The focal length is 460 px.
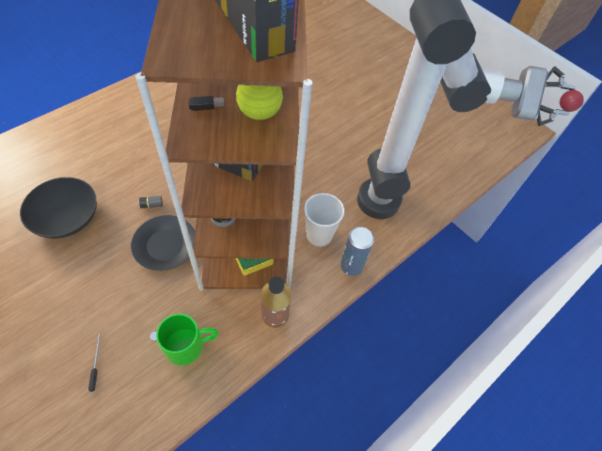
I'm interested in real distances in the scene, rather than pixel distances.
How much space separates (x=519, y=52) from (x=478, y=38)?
134mm

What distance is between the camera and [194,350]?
2.921 feet

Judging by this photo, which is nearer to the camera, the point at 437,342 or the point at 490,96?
the point at 490,96

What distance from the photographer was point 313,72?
1407mm

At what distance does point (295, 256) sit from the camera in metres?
1.068

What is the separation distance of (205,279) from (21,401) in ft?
1.336

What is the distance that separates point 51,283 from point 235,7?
750mm

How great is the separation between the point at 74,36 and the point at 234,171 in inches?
81.51

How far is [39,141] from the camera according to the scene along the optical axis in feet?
3.937

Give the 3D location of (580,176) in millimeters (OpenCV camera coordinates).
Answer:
(1256, -222, 2081)

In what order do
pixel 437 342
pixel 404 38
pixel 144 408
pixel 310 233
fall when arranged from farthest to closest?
pixel 437 342
pixel 404 38
pixel 310 233
pixel 144 408

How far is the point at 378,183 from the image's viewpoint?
1.025m

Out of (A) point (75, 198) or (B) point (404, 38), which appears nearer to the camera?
(A) point (75, 198)

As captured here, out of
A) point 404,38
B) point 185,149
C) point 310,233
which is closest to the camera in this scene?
point 185,149

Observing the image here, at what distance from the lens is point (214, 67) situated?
0.537m

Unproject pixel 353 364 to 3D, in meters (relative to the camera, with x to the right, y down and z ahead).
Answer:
(0.177, 0.470, 1.569)

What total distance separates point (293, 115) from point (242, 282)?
446 mm

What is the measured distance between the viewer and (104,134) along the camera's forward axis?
1.226m

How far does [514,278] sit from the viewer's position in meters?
1.782

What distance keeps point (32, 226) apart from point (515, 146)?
1.250 metres

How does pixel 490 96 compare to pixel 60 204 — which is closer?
pixel 490 96

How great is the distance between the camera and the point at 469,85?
2.941ft

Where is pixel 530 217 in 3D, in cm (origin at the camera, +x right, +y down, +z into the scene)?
(95.9, -3.3, 194.1)
